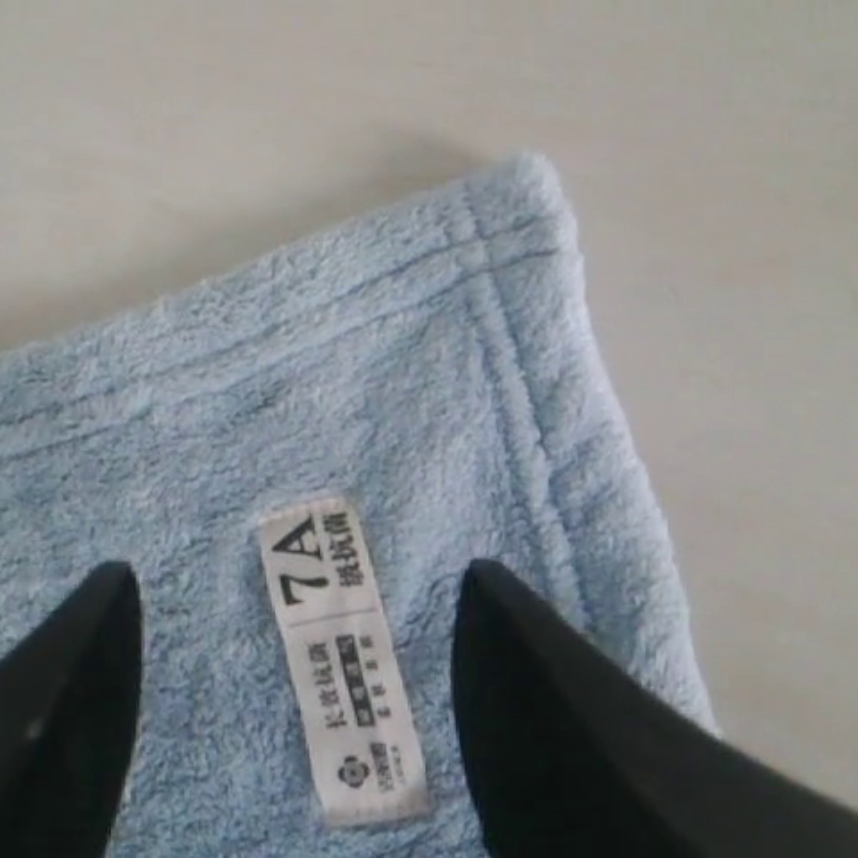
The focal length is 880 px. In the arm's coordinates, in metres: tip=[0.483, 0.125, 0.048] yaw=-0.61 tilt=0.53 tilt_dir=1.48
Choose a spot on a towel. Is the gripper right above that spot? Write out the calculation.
Towel: at (93, 465)
Where the gripper would land: (358, 591)
Gap right in the image ≈ -0.053 m
Gap up in the image ≈ 0.022 m
Image right, in the arm's axes = (cos(yaw), sin(yaw)) = (cos(-0.61), sin(-0.61)) = (0.820, -0.573)
Image up, in the arm's axes = (-sin(yaw), cos(yaw)) = (0.573, 0.820)
Move = gap right × image right + gap up × image up = -0.053 × (0.820, -0.573) + 0.022 × (0.573, 0.820) = (-0.031, 0.048) m
New position = tip + move = (0.483, 0.125) + (-0.031, 0.048) = (0.452, 0.173) m
Length of the move = √((-0.031)² + 0.048²) = 0.057 m
Lined up (within 0.02 m)? 0.057 ≥ 0.02, so no
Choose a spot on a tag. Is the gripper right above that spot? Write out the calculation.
Tag: at (345, 653)
Where the gripper would land: (358, 591)
Gap right in the image ≈ -0.002 m
Gap up in the image ≈ -0.011 m
Image right, in the arm's axes = (cos(yaw), sin(yaw)) = (cos(-0.61), sin(-0.61)) = (0.820, -0.573)
Image up, in the arm's axes = (-sin(yaw), cos(yaw)) = (0.573, 0.820)
Move = gap right × image right + gap up × image up = -0.002 × (0.820, -0.573) + (-0.011) × (0.573, 0.820) = (-0.008, -0.008) m
New position = tip + move = (0.483, 0.125) + (-0.008, -0.008) = (0.475, 0.117) m
Length of the move = √((-0.008)² + (-0.008)²) = 0.011 m
Lined up (within 0.02 m)? 0.011 < 0.02, so yes
